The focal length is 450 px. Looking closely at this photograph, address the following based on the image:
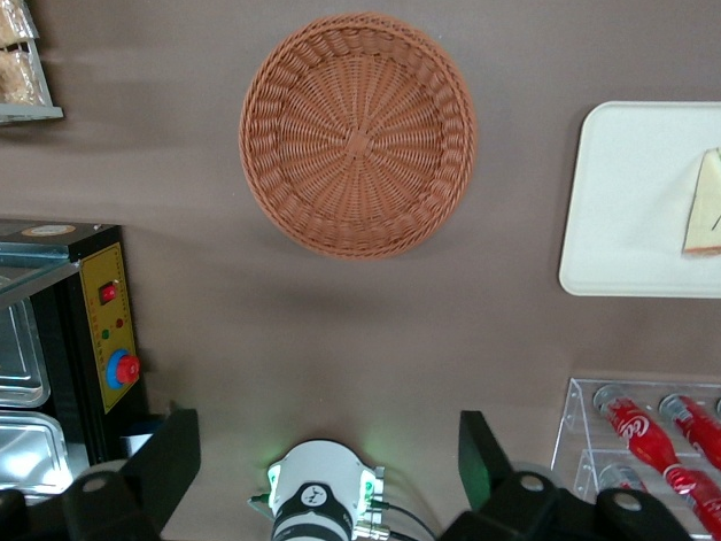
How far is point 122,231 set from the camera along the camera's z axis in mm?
660

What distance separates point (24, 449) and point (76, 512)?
74.5 centimetres

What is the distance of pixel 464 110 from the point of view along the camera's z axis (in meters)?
0.53

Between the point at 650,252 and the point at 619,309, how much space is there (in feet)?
0.31

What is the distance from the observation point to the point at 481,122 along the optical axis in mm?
587

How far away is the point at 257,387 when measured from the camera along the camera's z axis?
0.73 meters

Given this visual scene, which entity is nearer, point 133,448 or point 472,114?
point 472,114

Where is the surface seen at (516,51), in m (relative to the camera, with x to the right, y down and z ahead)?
(0.196, -0.276, 0.558)

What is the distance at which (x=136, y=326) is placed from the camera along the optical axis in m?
0.71

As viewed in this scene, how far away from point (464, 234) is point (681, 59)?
13.43 inches

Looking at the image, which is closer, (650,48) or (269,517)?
(650,48)

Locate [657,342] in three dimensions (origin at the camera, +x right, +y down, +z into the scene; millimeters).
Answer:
(458, 112, 675)

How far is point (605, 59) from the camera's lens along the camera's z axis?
21.90 inches

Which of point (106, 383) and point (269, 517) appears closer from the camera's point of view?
point (106, 383)

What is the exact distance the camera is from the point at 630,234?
0.62 meters

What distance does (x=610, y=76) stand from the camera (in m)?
0.56

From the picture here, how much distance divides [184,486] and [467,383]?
0.63 m

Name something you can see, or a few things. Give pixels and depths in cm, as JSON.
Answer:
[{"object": "basket", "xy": [357, 138], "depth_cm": 58.7}, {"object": "sandwich", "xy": [710, 207], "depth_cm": 60.5}, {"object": "tray", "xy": [627, 200], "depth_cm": 60.8}]
